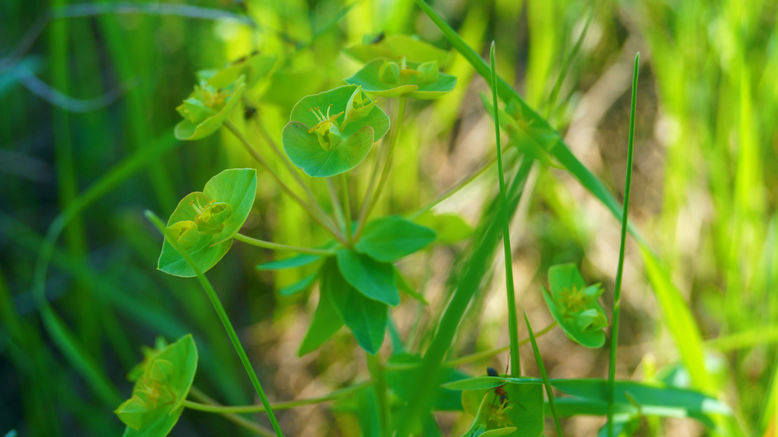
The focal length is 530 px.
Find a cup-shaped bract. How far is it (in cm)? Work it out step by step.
Position in the image: (210, 222)
Edge pixels: (171, 274), (250, 168)
Span in the image = sqrt((250 - 171)^2 + (274 - 168)^2) = 132 px
Actual span: about 2.7 cm
Depth = focal length * actual span / span in the image = 530 * 2.7 / 132 = 10.8 cm
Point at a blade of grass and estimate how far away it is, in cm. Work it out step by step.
Position in the image: (505, 231)
Edge pixels: (492, 41), (517, 376)
Span in the image = sqrt((517 - 492)^2 + (376 - 41)^2) = 336 px
Actual span: about 6.1 cm
Depth = focal length * actual span / span in the image = 530 * 6.1 / 336 = 9.6 cm
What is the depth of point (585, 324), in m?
0.111
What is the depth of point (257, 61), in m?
0.140
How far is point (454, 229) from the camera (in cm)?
16.0
